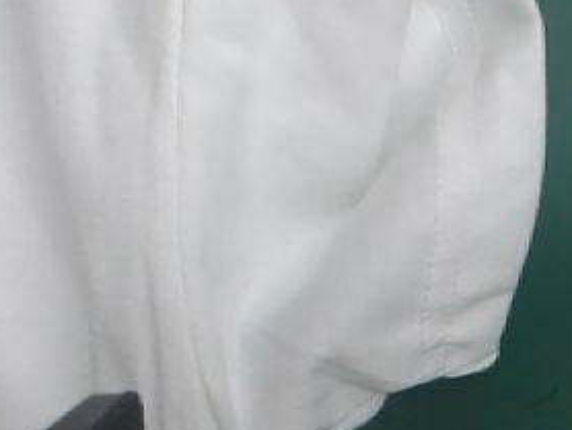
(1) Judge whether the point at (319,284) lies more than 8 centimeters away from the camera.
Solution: yes
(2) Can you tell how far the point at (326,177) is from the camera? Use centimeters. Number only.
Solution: 20.8
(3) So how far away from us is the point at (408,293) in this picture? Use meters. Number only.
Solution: 0.197
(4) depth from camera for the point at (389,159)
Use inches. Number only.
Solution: 8.1
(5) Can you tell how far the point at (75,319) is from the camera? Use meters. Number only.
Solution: 0.224
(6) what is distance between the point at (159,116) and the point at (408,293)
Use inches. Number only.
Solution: 2.4
